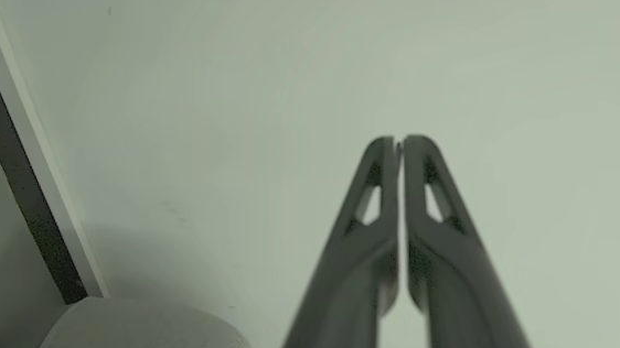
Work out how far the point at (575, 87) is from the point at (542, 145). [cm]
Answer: 8.8 centimeters
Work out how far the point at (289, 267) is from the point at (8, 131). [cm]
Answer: 40.8 centimeters
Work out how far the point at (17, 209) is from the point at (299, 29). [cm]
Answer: 48.1 centimeters
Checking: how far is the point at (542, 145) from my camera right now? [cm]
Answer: 64.2 centimeters
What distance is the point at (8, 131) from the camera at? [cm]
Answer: 72.2 centimeters
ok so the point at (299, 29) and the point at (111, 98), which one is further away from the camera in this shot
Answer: The point at (111, 98)
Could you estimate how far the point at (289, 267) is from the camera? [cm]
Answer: 82.3 centimeters
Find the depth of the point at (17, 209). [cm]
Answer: 79.7 centimeters
